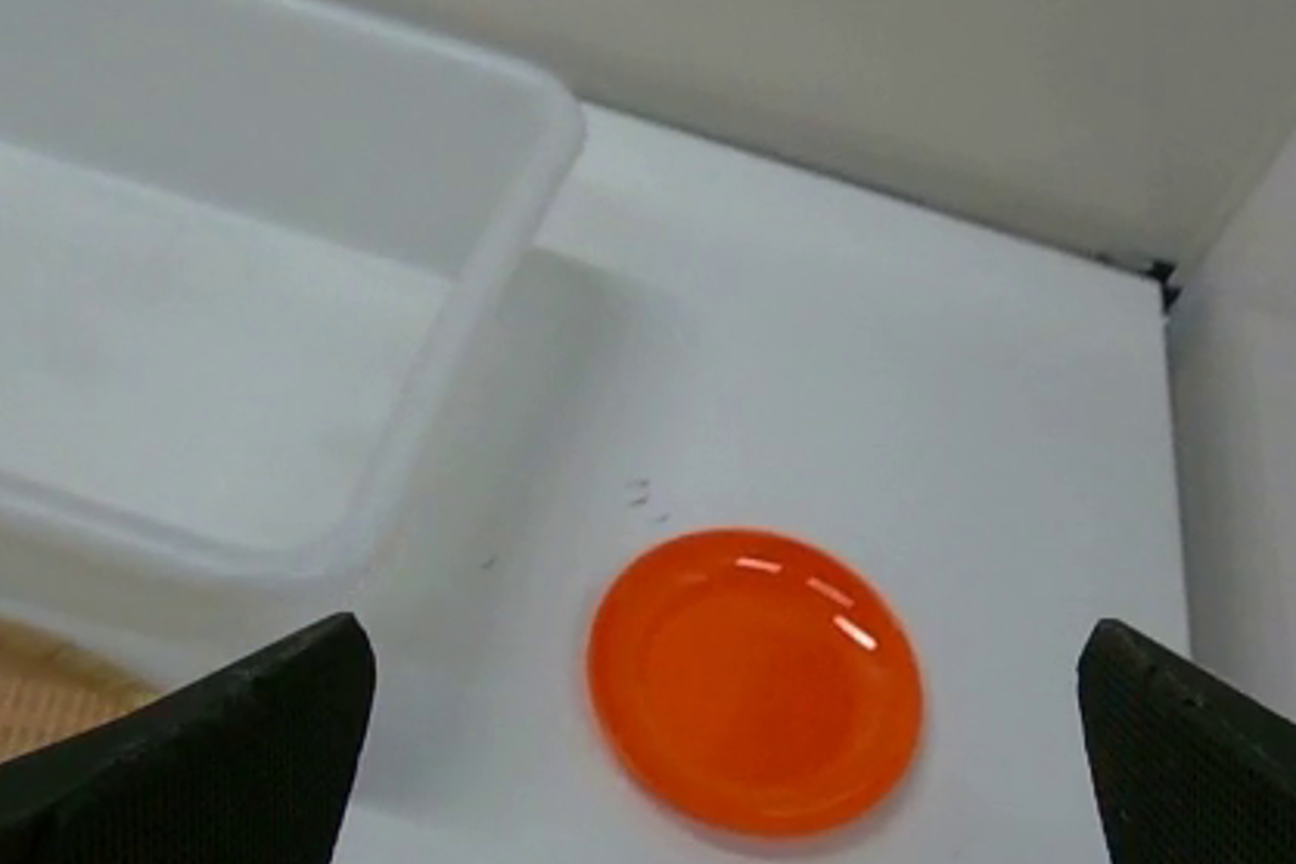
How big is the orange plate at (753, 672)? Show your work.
Physical size ≈ 14.7 cm
Edges: (592, 682), (918, 682)
Size in the image = 918 − 592 = 326 px
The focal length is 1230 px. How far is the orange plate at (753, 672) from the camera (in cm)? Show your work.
Depth = focal length × physical size ÷ size in the image = 1230 × 14.7 ÷ 326 = 55.5 cm
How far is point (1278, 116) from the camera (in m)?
0.730
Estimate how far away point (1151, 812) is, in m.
0.120
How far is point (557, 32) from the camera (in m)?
0.760
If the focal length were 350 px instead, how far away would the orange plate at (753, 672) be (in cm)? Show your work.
Depth = focal length × physical size ÷ size in the image = 350 × 14.7 ÷ 326 = 15.8 cm
